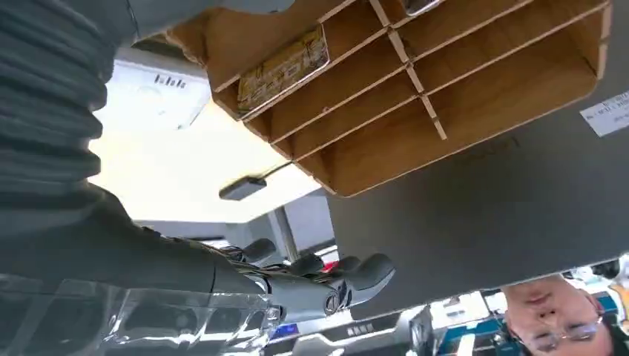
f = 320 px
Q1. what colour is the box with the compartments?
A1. it's a brown, wood-like colour.

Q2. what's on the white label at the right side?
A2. it has dark printed markings on it.

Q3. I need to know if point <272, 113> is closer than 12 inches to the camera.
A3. Yes.

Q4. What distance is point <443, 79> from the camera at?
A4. 7.9 inches.

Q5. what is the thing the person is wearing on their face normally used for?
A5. helping someone see better

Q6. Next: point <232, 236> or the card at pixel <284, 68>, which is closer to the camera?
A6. The card at pixel <284, 68>.

